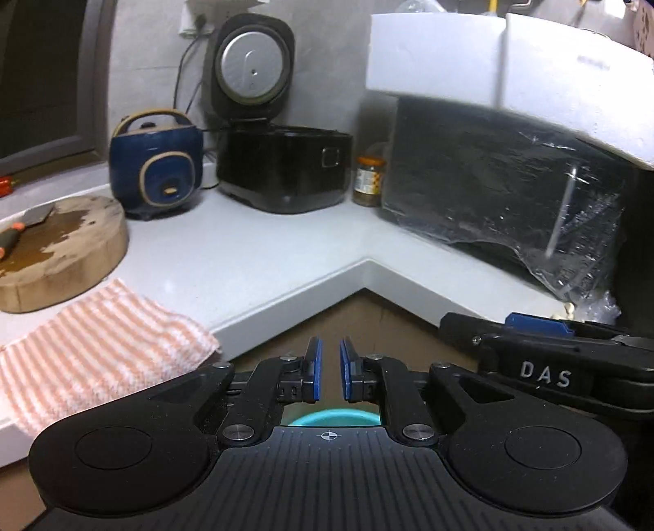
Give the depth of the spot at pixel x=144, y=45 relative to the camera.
505 millimetres or so.
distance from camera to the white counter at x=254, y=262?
Around 450 millimetres.
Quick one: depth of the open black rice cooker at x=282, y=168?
The open black rice cooker at x=282, y=168 sits about 560 millimetres away.
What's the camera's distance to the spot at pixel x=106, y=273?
The depth is 369 millimetres.
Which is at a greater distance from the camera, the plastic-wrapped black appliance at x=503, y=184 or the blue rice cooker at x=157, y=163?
The blue rice cooker is farther.
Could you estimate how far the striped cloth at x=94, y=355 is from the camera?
The striped cloth at x=94, y=355 sits about 228 millimetres away.
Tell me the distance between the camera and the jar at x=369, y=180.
It's 667 millimetres away.
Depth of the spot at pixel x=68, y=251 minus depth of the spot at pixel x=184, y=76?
Depth difference is -294 millimetres.
